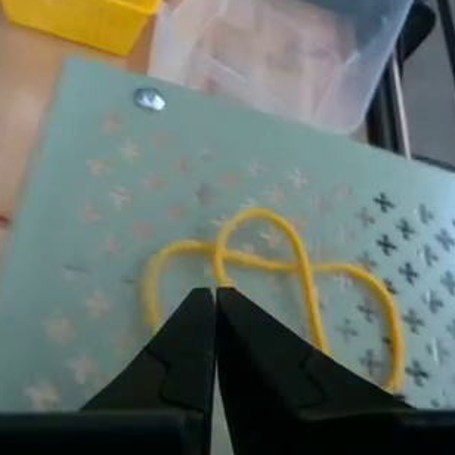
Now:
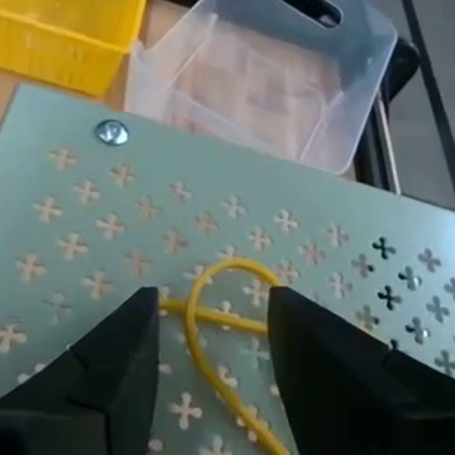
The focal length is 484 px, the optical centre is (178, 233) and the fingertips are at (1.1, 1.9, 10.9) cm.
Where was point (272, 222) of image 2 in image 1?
[287, 179]
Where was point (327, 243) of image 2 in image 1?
[333, 197]
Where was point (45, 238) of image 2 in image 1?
[98, 191]
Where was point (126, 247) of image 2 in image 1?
[164, 199]
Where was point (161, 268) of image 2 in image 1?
[193, 216]
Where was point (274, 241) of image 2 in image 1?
[287, 195]
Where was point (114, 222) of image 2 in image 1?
[153, 177]
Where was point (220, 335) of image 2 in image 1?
[243, 271]
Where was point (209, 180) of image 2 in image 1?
[232, 143]
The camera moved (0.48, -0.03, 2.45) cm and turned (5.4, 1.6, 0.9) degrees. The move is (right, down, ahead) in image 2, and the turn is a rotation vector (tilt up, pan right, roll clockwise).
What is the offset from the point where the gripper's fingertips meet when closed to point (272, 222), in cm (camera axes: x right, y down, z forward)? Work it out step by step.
Match in image 1: (287, 179)
Lens distortion: small
Corrected for the turn = (287, 179) rotated by (-5.4, -1.6, -0.9) degrees = (272, 223)
Shift in y = 223 − 222 = 1 px, too small to triangulate
Depth by eye ≈ 13.3 cm
Right of the camera = (x − centre x) × depth ÷ focal length = (272 − 178) × 13.3 ÷ 484 = 2.6 cm
Down from the camera = (y − centre y) × depth ÷ focal length = (222 − 233) × 13.3 ÷ 484 = -0.3 cm
Offset = (right, down, depth) − fingertips = (2.6, -0.3, 13.3) − (1.1, 1.9, 10.9) = (1.5, -2.2, 2.4) cm
Between the fingers? no
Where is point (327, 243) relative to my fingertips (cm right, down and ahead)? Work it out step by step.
Match in image 1: (333, 197)
Lens distortion: small
Corrected for the turn = (333, 197) rotated by (-5.4, -1.6, -0.9) degrees = (318, 240)
Shift in x = 318 − 327 = -9 px, too small to triangulate
Depth by eye ≈ 13.5 cm
Right of the camera = (x − centre x) × depth ÷ focal length = (327 − 178) × 13.5 ÷ 484 = 4.2 cm
Down from the camera = (y − centre y) × depth ÷ focal length = (243 − 233) × 13.5 ÷ 484 = 0.3 cm
Offset = (right, down, depth) − fingertips = (4.2, 0.3, 13.5) − (1.1, 1.9, 10.9) = (3.1, -1.6, 2.6) cm
Between the fingers? no
